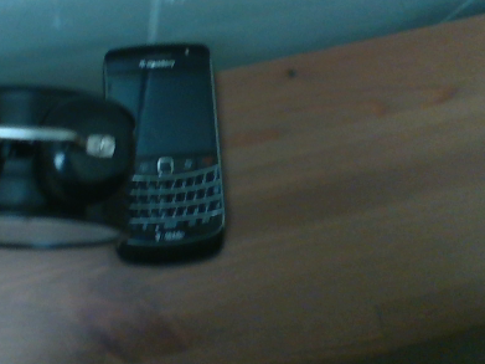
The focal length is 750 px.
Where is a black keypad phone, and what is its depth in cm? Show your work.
Location: (169, 152)
Edge pixels: (155, 46), (174, 250)
Size in the image = √((174 - 155)² + (250 - 46)²) = 205 px
Physical size ≈ 10.9 cm
Distance from the camera = focal length × physical size / size in the image = 750 × 10.9 / 205 = 39.9 cm
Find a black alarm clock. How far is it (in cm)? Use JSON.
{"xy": [14, 164], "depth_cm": 30.9}
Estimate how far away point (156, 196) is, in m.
0.392
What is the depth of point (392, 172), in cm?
41.5
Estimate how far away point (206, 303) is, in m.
0.395
